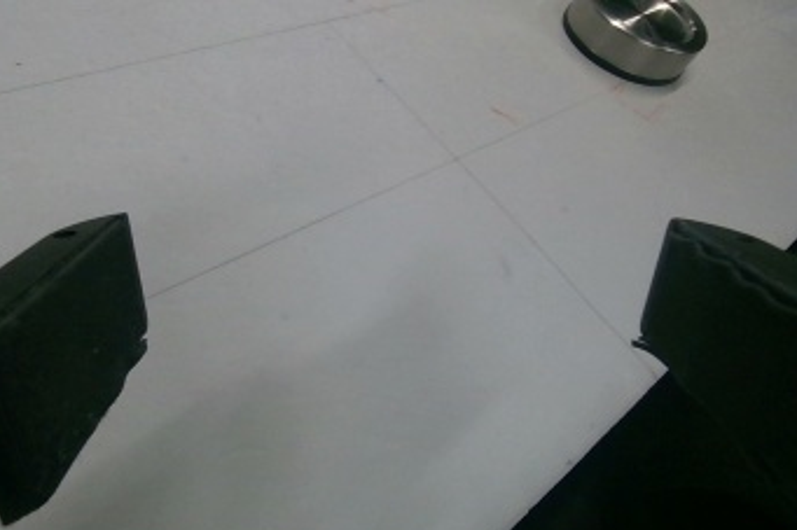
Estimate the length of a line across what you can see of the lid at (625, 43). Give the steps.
Physical size ≈ 6.7 cm
Opposite edges: (573, 43), (704, 43)
Apparent size = 704 - 573 = 131 px
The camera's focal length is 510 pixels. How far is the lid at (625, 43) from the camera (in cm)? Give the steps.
Distance = focal length · physical size / apparent size = 510 · 6.7 / 131 = 26.1 cm
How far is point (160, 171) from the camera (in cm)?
16.6
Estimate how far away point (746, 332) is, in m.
0.07
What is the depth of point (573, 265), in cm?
18.9
